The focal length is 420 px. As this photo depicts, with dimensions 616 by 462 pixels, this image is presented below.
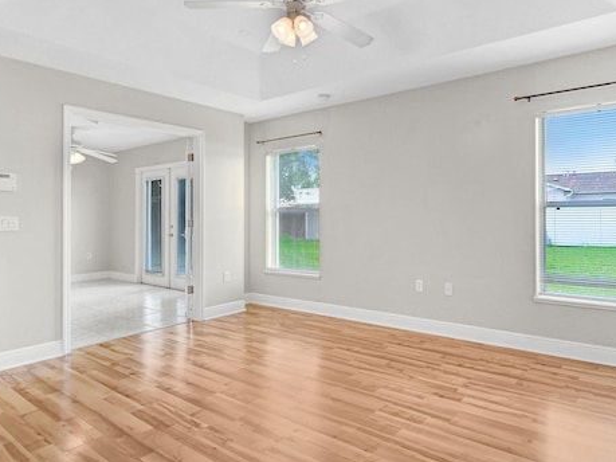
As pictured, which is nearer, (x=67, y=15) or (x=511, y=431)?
(x=511, y=431)

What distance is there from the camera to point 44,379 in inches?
138

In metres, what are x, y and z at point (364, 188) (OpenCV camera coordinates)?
(0.69, -0.51, 5.00)

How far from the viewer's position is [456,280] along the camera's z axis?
4242 mm

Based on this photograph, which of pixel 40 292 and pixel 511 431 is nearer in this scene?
pixel 511 431

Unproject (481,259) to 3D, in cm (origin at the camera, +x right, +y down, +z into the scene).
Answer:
(173, 29, 407)

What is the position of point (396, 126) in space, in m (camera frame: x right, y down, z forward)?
(1.02, -1.18, 4.68)

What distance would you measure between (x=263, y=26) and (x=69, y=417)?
3529 mm

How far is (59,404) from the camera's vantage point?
9.87 feet

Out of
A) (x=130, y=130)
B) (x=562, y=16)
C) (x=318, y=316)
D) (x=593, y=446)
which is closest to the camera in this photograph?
(x=593, y=446)

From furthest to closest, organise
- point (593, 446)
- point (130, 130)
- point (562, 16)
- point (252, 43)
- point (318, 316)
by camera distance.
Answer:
1. point (130, 130)
2. point (318, 316)
3. point (252, 43)
4. point (562, 16)
5. point (593, 446)

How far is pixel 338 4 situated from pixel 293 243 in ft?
10.5

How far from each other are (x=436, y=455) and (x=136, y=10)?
158 inches

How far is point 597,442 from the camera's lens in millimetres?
2239

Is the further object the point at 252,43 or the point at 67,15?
the point at 252,43

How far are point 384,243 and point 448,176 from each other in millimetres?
1082

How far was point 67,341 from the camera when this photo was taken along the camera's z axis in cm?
414

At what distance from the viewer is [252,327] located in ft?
16.2

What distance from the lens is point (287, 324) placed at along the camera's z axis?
5026mm

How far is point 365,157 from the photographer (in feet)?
16.3

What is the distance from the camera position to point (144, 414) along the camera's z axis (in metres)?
2.81

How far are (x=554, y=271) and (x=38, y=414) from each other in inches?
162

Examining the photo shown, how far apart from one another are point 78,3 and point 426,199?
140 inches
